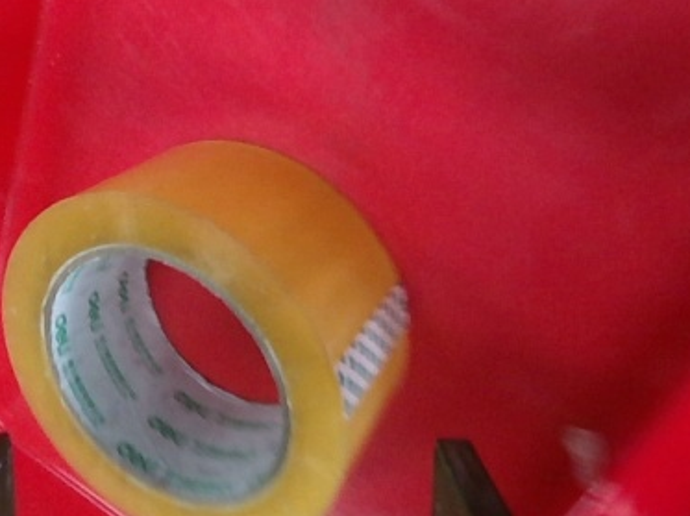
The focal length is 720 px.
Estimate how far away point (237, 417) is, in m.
0.241
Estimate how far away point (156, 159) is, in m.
0.217
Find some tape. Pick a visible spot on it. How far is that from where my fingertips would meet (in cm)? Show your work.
Where the fingertips would meet: pixel (231, 455), depth ≈ 16.4 cm
Tape: pixel (209, 341), depth ≈ 24.9 cm
Forward = object depth - fingertip depth = 24.9 - 16.4 = 8.5 cm
Right of the fingertips ≈ -1.3 cm
Down from the fingertips ≈ -0.9 cm
Distance = √(forward² + right² + down²) = √(8.5² + (-1.3)² + (-0.9)²) = 8.6 cm
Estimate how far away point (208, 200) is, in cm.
18.2
